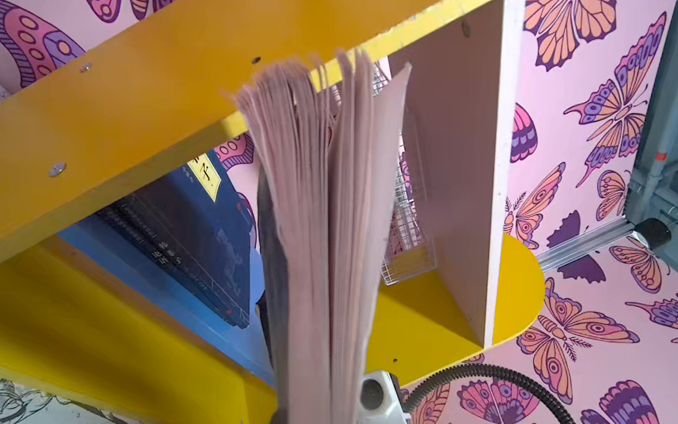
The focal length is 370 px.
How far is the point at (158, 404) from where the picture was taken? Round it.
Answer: 15 inches.
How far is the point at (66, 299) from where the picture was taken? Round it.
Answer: 13 inches.
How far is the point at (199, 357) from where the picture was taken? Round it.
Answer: 21 inches.
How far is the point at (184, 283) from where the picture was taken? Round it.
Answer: 11 inches.
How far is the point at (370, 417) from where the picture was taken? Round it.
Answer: 12 inches.
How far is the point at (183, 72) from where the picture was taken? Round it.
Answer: 9 inches.
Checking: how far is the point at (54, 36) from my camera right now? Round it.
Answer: 16 inches.
